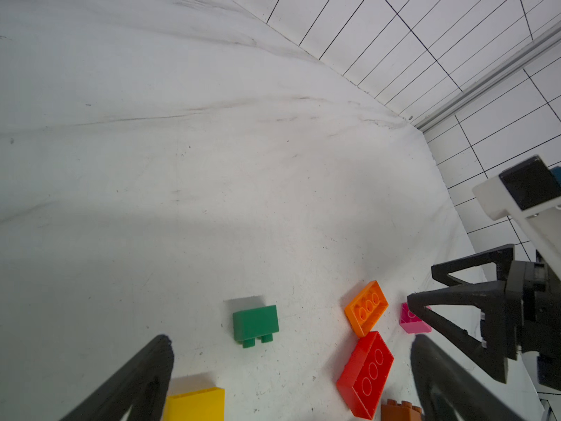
Checking: how far is the white bracket at (538, 233) from my camera right now?

167 millimetres

Looking at this photo, what's the depth of pixel (332, 233)?

293 millimetres

Give the range difference of pixel (181, 75) relative to pixel (514, 168).

76 millimetres

Tell me the distance from the viewpoint to pixel (168, 138).

211 millimetres

